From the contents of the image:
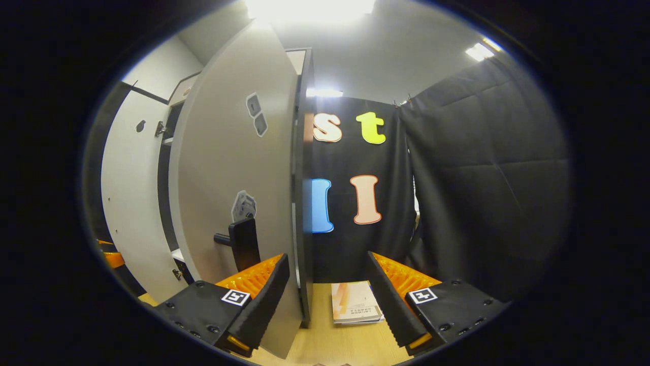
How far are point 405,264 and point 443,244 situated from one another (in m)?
0.363

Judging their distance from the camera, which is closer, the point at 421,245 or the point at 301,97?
the point at 301,97

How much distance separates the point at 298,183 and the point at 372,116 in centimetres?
93.1

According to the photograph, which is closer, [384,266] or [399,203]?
[384,266]

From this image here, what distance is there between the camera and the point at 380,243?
0.886m

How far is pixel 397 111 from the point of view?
39.60 inches

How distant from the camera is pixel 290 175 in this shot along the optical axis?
31.0 centimetres

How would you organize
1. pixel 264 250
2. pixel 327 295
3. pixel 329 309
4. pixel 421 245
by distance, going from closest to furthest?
pixel 264 250 → pixel 329 309 → pixel 327 295 → pixel 421 245

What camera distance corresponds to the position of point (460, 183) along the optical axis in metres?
0.535

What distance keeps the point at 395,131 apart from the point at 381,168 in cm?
34.3

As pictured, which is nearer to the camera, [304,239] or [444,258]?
[304,239]

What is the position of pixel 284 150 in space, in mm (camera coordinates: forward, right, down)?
(279, -77, -75)

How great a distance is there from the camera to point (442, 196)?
0.649m

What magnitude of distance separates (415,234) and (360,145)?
2.354ft

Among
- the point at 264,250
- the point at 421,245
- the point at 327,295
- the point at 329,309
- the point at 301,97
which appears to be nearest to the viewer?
the point at 264,250

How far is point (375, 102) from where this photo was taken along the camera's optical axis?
1013mm

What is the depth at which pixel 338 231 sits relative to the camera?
85.3cm

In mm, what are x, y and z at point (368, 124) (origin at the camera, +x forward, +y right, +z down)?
(966, 274, -463)

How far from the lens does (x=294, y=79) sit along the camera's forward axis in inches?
11.54

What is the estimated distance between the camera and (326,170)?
86.6 centimetres

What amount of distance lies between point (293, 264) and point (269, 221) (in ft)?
0.534

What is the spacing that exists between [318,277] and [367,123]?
1.135 meters

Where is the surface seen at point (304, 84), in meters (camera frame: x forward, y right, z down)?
(0.307, -0.052, -0.270)
